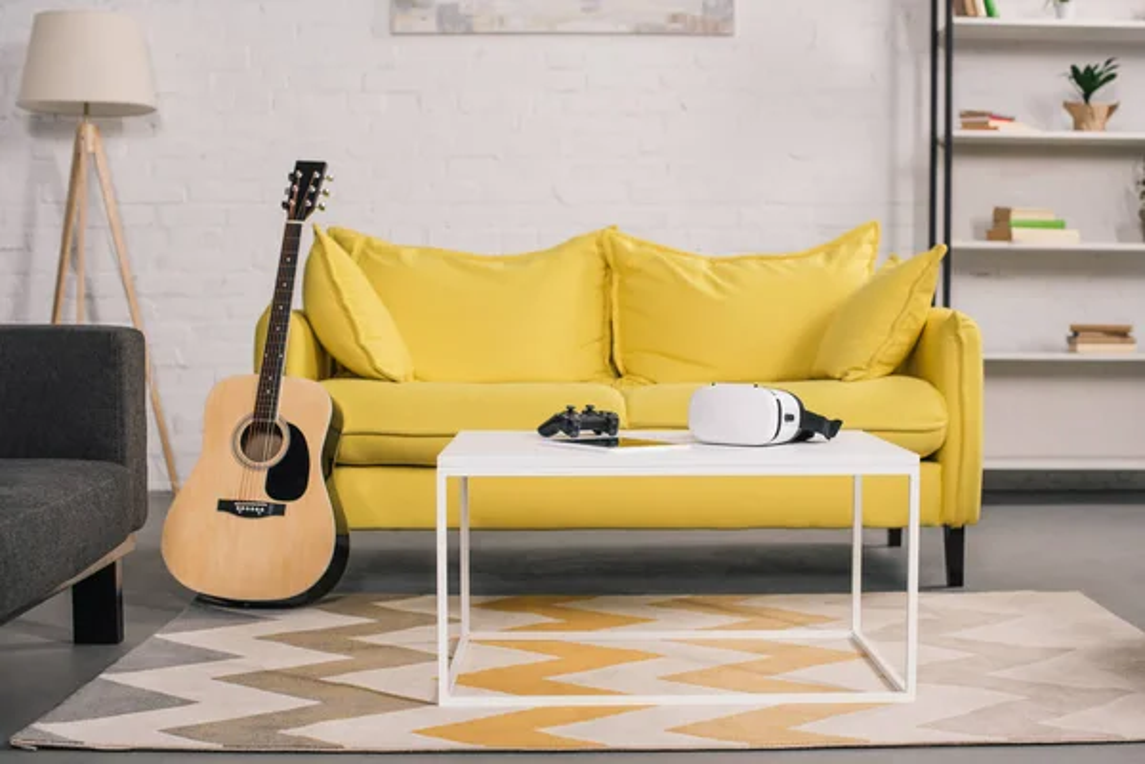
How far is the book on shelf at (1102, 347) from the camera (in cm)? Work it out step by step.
Edges: (1067, 346), (1136, 346)
Physical span: about 23.9 cm
Apparent span = 1136 - 1067 = 69 px
Focal length: about 1390 px
Depth = focal length * physical span / apparent span = 1390 * 23.9 / 69 = 481.5 cm
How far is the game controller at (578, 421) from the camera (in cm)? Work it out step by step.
Edges: (537, 427), (619, 424)
Physical span: about 14.4 cm
Apparent span = sqrt((619 - 537)^2 + (427 - 424)^2) = 82 px
Depth = focal length * physical span / apparent span = 1390 * 14.4 / 82 = 244.1 cm
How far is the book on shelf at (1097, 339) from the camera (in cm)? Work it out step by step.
Edges: (1067, 337), (1135, 339)
Physical span: about 23.6 cm
Apparent span = sqrt((1135 - 1067)^2 + (339 - 337)^2) = 68 px
Depth = focal length * physical span / apparent span = 1390 * 23.6 / 68 = 482.4 cm
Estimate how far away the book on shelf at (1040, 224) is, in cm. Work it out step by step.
Edges: (1008, 223), (1066, 223)
Physical span: about 20.1 cm
Apparent span = 1066 - 1008 = 58 px
Depth = focal length * physical span / apparent span = 1390 * 20.1 / 58 = 481.7 cm
